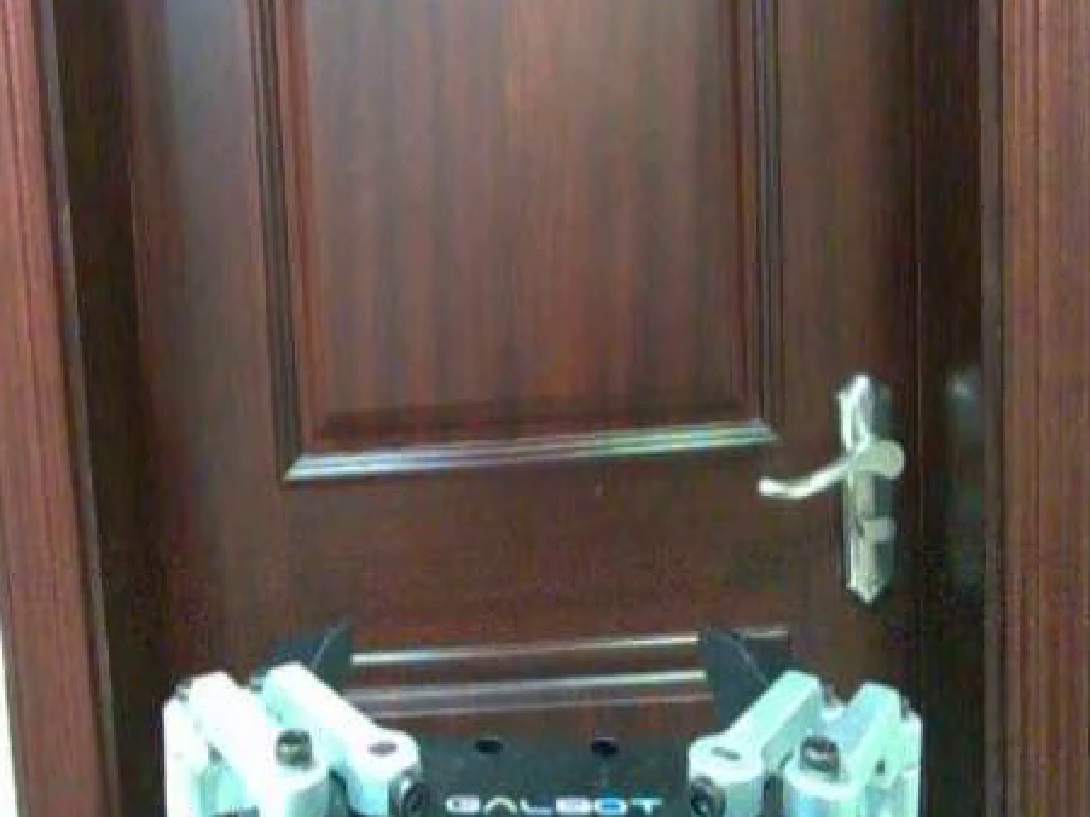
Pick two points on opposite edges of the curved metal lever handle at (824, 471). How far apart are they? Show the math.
Actual size ≈ 11.6 cm
Edge pixels: (759, 487), (902, 454)
Size in pixels = √((902 − 759)² + (487 − 454)²) = 147 px
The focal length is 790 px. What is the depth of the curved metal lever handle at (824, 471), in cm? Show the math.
Depth = focal length × actual size / size in pixels = 790 × 11.6 / 147 = 62.3 cm
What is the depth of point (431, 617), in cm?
69.7
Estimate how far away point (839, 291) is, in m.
0.67
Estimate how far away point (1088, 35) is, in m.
0.54
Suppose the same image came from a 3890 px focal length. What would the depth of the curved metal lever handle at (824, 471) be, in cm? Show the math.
Depth = focal length × actual size / size in pixels = 3890 × 11.6 / 147 = 307.0 cm
